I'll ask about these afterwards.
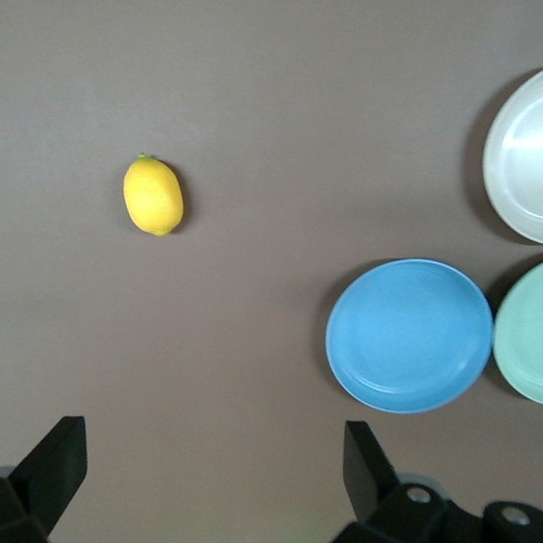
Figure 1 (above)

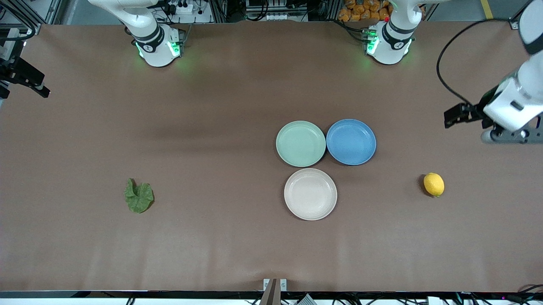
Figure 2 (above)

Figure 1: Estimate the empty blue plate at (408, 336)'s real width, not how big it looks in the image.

203 mm.

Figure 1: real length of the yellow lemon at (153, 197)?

90 mm.

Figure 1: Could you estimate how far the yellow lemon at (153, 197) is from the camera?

470 mm.

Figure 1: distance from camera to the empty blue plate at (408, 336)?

549 mm.

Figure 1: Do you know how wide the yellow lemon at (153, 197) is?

61 mm.

